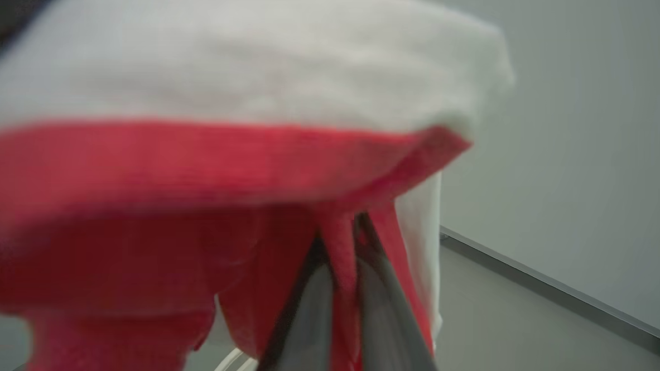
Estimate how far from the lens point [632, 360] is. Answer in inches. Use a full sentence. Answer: As far as I can tell, point [632, 360] is 19.0 inches from the camera.
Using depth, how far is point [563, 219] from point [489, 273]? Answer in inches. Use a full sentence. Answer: Point [563, 219] and point [489, 273] are 9.2 inches apart.
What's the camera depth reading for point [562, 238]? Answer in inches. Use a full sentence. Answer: The camera sees point [562, 238] at a depth of 19.8 inches.
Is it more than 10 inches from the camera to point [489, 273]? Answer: Yep.
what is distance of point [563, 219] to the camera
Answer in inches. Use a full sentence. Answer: The distance between the lens and point [563, 219] is 19.2 inches.
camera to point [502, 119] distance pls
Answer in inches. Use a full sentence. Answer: The camera sees point [502, 119] at a depth of 19.1 inches.
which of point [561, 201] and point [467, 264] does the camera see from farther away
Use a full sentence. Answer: Ranking point [561, 201] and point [467, 264] by depth, the farther comes out as point [467, 264].
